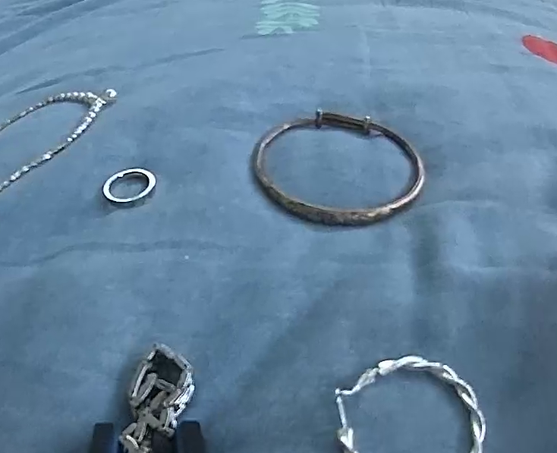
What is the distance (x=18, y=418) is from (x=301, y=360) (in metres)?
0.08

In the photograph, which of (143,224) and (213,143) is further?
(213,143)

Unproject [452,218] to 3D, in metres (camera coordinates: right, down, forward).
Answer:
(0.065, -0.005, 0.164)

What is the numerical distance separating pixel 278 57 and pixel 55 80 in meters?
0.15

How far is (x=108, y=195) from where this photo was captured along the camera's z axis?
180 mm

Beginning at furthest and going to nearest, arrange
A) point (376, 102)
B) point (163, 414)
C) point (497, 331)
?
point (376, 102)
point (497, 331)
point (163, 414)

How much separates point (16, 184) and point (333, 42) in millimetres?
208

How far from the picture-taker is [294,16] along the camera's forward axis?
32.9 centimetres

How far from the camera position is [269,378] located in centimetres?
12.0

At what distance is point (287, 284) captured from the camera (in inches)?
5.66

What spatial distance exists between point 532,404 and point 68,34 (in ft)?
1.34

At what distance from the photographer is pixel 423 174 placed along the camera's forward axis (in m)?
0.18

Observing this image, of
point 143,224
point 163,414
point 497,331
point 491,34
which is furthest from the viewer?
point 491,34

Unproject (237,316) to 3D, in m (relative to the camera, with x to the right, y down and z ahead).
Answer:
(-0.012, 0.026, 0.135)

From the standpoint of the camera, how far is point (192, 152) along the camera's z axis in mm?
200

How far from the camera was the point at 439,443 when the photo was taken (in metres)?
0.10

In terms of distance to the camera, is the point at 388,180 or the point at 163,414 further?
the point at 388,180

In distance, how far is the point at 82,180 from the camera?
0.19 metres

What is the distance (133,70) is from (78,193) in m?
0.12

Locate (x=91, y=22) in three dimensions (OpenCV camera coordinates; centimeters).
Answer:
(-15.4, -19.3, 37.4)

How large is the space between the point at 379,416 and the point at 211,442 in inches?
1.73

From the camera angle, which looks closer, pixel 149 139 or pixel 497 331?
pixel 497 331

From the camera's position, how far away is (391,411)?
0.11 metres
